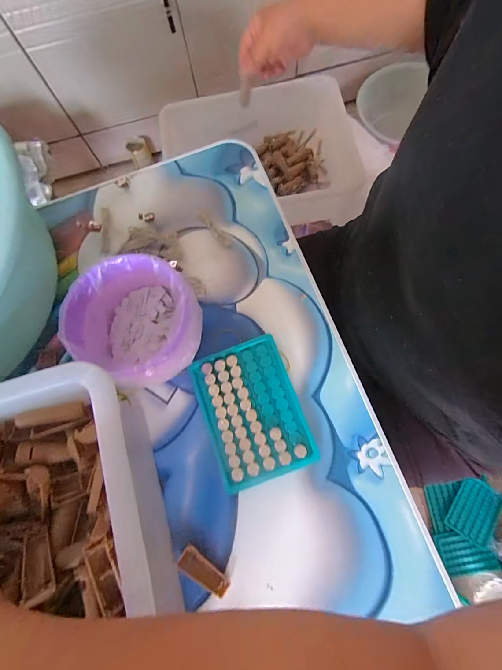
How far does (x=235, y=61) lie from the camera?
2.888 feet

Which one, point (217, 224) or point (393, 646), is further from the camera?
point (217, 224)

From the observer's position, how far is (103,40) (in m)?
0.761

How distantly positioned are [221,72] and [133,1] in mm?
268

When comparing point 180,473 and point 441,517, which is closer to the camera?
point 180,473

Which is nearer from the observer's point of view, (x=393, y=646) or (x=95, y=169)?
(x=393, y=646)

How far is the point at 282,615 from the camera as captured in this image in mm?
158

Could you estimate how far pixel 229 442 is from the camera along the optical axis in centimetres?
28.9

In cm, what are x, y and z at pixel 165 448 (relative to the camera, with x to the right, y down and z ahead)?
(-8.8, 11.6, 30.7)

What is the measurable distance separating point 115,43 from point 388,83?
839 millimetres

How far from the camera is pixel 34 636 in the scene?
5.96 inches

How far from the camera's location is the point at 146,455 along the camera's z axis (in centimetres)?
29.8

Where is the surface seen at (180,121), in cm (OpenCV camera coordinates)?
(-15.4, -46.6, 65.6)

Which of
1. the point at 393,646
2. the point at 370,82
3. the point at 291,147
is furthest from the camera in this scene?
the point at 370,82

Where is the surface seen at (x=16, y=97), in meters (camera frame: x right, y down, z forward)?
(-0.617, -0.624, 0.789)

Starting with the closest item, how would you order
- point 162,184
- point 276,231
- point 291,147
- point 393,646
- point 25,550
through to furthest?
point 393,646, point 25,550, point 276,231, point 162,184, point 291,147

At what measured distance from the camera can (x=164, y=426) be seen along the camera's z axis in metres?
0.312

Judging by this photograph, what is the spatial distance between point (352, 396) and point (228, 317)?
0.156 metres

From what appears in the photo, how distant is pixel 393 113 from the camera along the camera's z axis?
1051mm

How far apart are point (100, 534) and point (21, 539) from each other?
3.10 inches

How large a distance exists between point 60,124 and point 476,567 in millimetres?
1574

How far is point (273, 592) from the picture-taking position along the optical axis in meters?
0.264

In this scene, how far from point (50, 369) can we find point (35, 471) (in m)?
0.087
